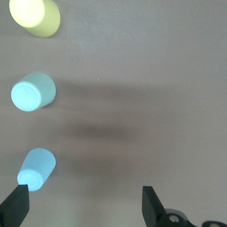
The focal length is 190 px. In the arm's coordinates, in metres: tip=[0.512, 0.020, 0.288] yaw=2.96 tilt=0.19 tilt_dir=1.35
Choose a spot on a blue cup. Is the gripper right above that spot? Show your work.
Blue cup: pixel (36, 169)
Spot straight below the gripper: (95, 107)
Gap right in the picture ≈ -0.125 m
Gap up in the picture ≈ -0.116 m
Picture right, in the arm's axes = (cos(yaw), sin(yaw)) = (cos(2.96), sin(2.96)) = (-0.984, 0.181)
Picture up, in the arm's axes = (-sin(yaw), cos(yaw)) = (-0.181, -0.984)
Move = gap right × picture right + gap up × picture up = -0.125 × (-0.984, 0.181) + (-0.116) × (-0.181, -0.984) = (0.144, 0.092) m
Target = tip + move = (0.512, 0.020) + (0.144, 0.092) = (0.656, 0.112) m
Distance to move = √(0.144² + 0.092²) = 0.171 m
Lined up (within 0.02 m)? 0.171 ≥ 0.02, so no
